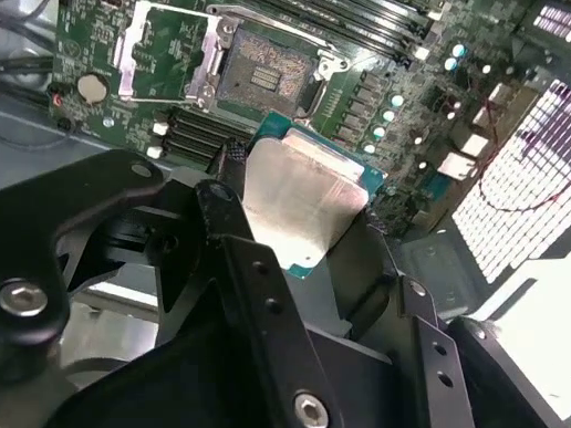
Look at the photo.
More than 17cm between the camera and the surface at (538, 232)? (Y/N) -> Y.
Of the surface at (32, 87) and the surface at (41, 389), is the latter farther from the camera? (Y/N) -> N.
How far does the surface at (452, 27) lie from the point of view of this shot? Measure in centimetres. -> 29cm.
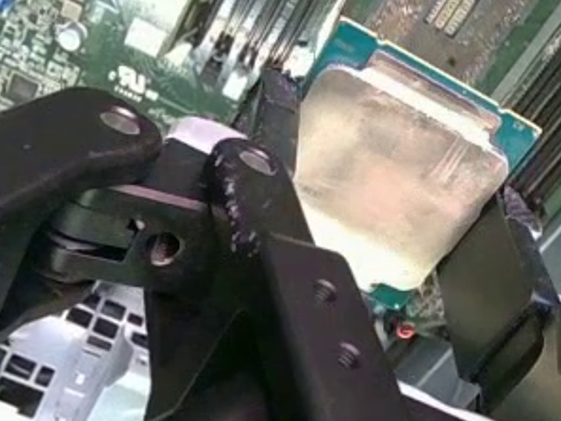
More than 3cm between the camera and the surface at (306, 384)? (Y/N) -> Y.
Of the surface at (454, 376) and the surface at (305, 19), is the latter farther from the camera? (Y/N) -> N.
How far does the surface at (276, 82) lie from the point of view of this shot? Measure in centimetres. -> 14cm.
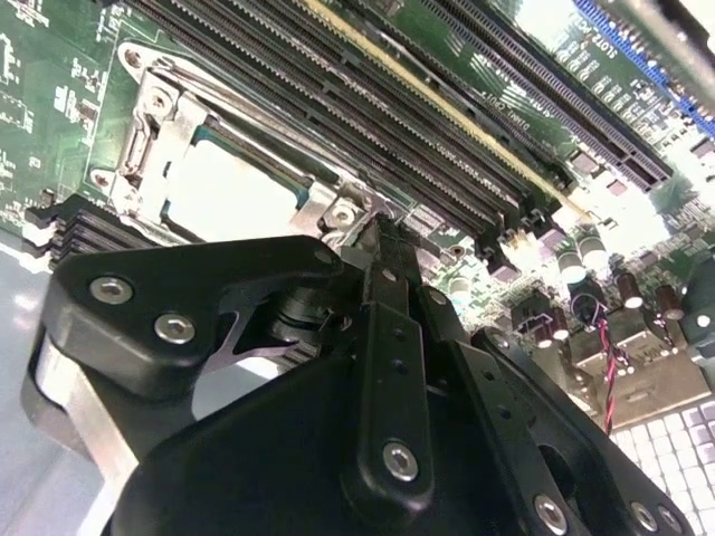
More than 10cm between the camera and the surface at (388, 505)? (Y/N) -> N.
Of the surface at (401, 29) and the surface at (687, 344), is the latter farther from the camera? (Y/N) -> Y.
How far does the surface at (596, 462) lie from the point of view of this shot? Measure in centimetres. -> 8cm.
